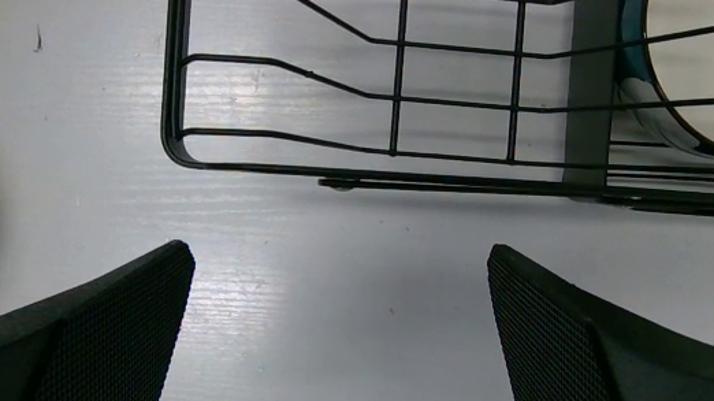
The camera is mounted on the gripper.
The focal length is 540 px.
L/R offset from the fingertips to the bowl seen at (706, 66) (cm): right by 15
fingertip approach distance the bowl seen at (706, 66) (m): 0.10
